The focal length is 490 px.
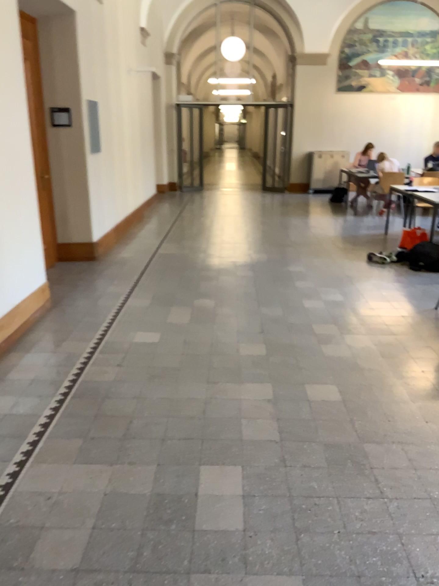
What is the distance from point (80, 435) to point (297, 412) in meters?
1.18

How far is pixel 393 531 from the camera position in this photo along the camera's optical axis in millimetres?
1938

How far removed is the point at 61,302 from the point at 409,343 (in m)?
2.95

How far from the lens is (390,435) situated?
2.54 meters

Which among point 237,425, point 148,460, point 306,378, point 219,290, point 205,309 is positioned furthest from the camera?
point 219,290

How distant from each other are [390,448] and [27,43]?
4.28m

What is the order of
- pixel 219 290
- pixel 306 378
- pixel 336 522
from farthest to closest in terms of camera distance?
pixel 219 290 → pixel 306 378 → pixel 336 522

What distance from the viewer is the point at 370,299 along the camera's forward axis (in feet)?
15.0

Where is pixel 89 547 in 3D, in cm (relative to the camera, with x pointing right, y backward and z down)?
(-49, -186, 98)

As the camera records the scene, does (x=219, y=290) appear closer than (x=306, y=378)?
No

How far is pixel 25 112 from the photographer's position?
3812 mm

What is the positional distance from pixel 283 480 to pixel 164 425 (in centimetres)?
73

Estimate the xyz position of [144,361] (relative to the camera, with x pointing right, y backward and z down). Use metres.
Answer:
(-0.51, -3.34, 0.51)

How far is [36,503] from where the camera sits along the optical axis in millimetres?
2064

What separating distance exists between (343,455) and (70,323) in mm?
2468

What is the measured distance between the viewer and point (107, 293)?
4676mm

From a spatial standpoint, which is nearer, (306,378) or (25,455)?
(25,455)

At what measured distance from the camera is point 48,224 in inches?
186

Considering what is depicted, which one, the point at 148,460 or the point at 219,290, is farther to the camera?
the point at 219,290

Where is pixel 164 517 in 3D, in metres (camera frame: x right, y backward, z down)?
(-0.22, -2.00, 0.94)

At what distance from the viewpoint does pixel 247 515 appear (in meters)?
2.01

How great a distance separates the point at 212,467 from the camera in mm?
2299

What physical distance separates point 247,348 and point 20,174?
218 centimetres
